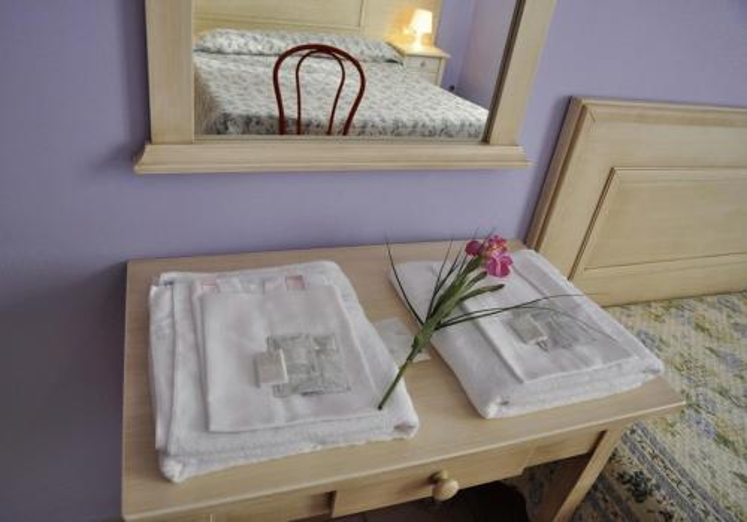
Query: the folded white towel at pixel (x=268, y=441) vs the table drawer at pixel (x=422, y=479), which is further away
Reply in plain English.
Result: Of the folded white towel at pixel (x=268, y=441) and the table drawer at pixel (x=422, y=479), the one with the larger depth is the table drawer.
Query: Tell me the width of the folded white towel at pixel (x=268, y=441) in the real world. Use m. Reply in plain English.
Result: From the image, the width of the folded white towel at pixel (x=268, y=441) is estimated at 0.305 metres.
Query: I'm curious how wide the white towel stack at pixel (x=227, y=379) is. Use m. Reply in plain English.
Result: For the white towel stack at pixel (x=227, y=379), the width is 0.297 metres.
